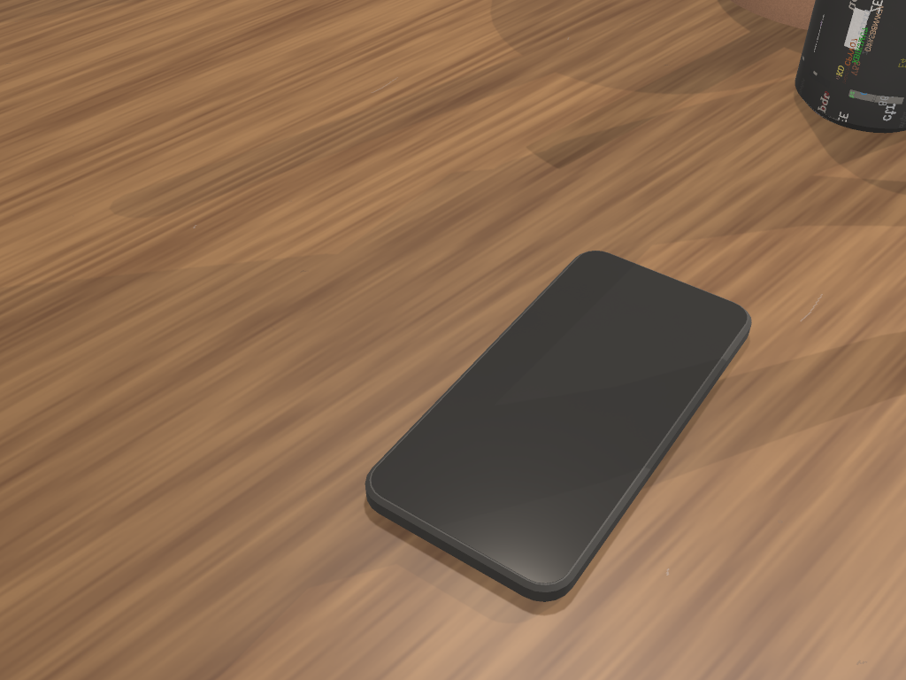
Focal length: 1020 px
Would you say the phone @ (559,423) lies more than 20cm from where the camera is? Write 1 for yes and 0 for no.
1

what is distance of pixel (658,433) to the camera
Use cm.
Approx. 34.6cm.

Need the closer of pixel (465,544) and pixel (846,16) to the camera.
Pixel (465,544).

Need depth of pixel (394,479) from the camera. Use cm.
Approx. 33.1cm.

